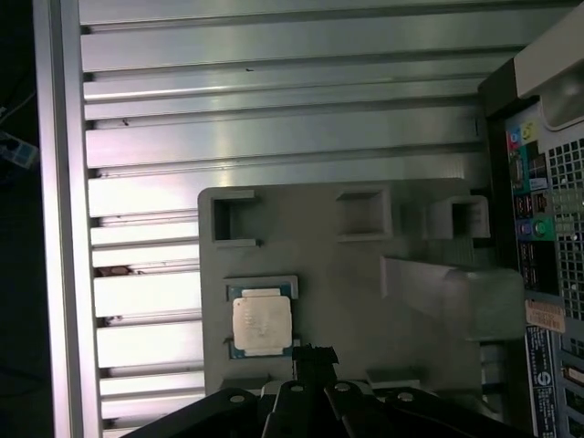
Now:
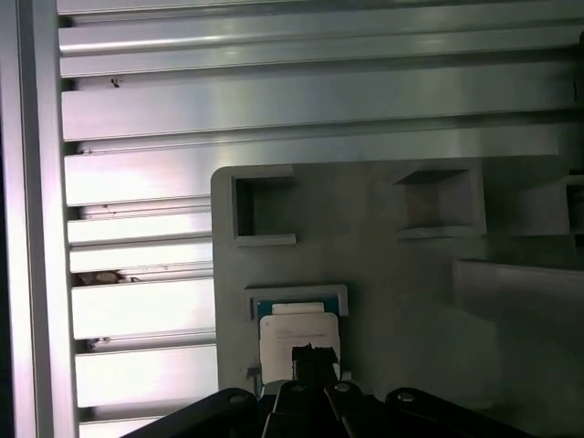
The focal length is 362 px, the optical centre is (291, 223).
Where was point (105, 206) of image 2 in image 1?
[118, 217]
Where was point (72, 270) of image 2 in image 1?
[94, 265]
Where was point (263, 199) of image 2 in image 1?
[236, 212]
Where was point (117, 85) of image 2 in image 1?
[127, 124]
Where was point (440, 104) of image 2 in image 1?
[373, 138]
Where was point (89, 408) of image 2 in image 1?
[107, 368]
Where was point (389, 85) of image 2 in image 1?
[333, 124]
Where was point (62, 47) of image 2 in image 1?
[86, 97]
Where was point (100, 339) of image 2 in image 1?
[115, 318]
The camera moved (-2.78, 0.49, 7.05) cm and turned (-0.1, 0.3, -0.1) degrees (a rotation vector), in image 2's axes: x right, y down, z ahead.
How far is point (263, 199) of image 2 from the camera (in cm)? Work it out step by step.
Same point in image 1: (236, 212)
Lens distortion: small
Without the rotation = (236, 212) rotated by (0.1, -0.3, 0.1) degrees = (234, 211)
Parallax in x = 234 - 263 = -29 px
Pixels from centre = 234 - 291 = -57 px
Depth = (focal length × move right - pixels from centre × move ahead) / parallax = (362 × (-2.78) - (-57) × 7.05) / (-29) = (-1006.36 - (-401.85)) / (-29) = -604.51 / (-29) = 20.8 cm
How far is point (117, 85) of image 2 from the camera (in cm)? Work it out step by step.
Same point in image 1: (127, 124)
Lens distortion: small
Without the rotation = (127, 124) rotated by (0.1, -0.3, 0.1) degrees = (125, 123)
Parallax in y = 123 - 85 = 38 px
Pixels from centre = 123 - 223 = -100 px
Depth = (focal length × move down - pixels from centre × move ahead) / parallax = (362 × 0.49 - (-100) × 7.05) / 38 = (177.38 - (-705)) / 38 = 882.38 / 38 = 23.2 cm
